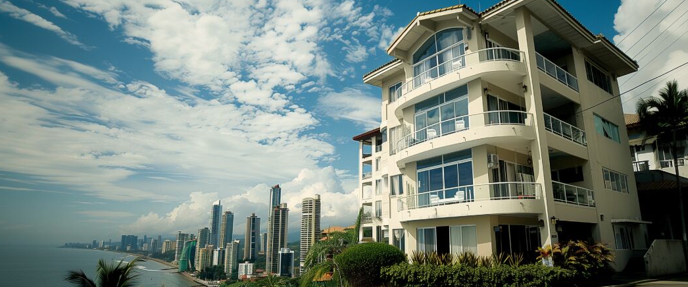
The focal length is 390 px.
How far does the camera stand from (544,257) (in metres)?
14.4

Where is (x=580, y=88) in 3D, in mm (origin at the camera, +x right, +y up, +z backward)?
(12759, 2950, -20334)

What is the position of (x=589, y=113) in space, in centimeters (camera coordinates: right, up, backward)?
(1331, 161, -2039)

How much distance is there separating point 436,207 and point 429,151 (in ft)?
8.63

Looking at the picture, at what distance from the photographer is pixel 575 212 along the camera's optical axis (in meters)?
16.9

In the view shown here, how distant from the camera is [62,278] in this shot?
13.0 metres

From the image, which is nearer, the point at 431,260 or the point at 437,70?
the point at 431,260

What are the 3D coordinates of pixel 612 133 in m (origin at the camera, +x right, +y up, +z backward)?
(16.06, 0.56, -22.43)

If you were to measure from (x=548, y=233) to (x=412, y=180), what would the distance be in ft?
22.9

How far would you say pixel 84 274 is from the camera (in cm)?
1353

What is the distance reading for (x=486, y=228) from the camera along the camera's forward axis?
15782 mm

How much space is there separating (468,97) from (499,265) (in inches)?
296

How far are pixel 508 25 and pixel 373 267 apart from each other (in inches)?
516

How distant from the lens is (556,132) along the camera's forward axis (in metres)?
17.7

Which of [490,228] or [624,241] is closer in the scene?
[490,228]

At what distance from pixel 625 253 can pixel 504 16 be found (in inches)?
533

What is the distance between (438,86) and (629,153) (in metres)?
14.7

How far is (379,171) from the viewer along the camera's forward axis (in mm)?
38074

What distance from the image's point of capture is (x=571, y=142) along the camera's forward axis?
18304 mm

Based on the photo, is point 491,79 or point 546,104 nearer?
point 491,79

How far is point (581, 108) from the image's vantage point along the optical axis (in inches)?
793
